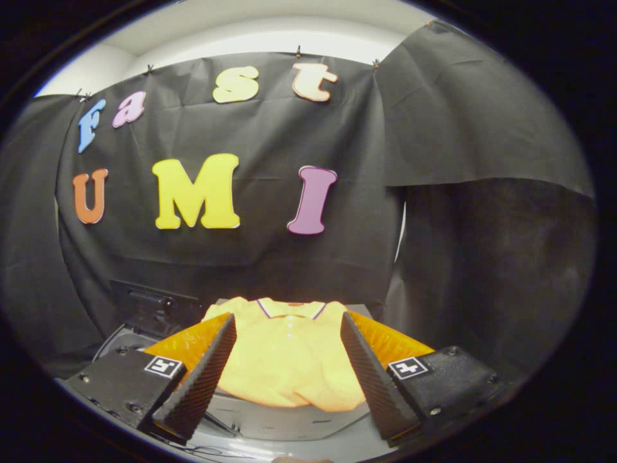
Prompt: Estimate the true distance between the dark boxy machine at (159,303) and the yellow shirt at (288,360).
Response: The distance is about 432 mm.

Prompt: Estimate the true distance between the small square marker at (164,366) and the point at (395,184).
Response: The distance is about 740 mm.

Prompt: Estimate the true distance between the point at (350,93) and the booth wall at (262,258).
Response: The distance is about 878 mm.

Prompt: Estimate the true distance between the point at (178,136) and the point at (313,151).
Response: The distance is about 556 mm.

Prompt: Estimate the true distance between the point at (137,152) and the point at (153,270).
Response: The distance is about 641 mm.

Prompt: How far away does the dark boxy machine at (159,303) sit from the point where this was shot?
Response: Roughly 438 mm.

